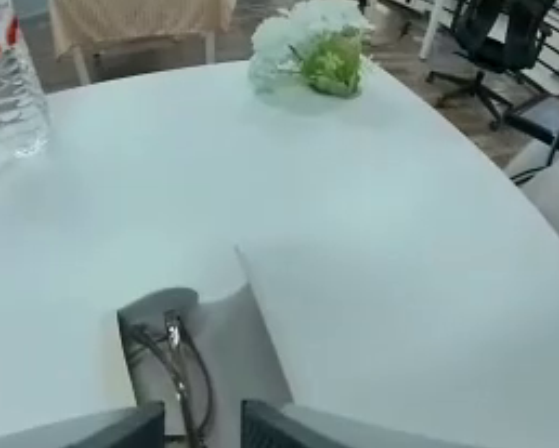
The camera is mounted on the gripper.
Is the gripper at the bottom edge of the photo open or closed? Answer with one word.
Open
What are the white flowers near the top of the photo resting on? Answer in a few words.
On the white table
What's the depth of the spot at (230, 321) in this frame in centimetres?
19.2 cm
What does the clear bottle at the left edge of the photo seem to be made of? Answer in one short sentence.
It seems to be made of clear plastic.
